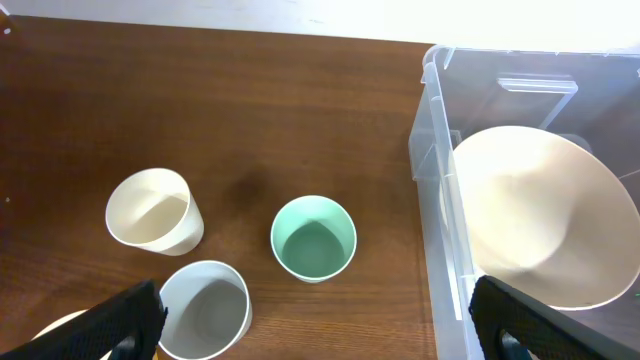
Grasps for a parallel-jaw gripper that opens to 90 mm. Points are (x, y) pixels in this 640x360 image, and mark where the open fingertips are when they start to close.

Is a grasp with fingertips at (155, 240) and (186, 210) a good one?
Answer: No

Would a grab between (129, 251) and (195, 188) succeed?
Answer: Yes

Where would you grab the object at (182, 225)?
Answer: [[138, 258], [202, 195]]

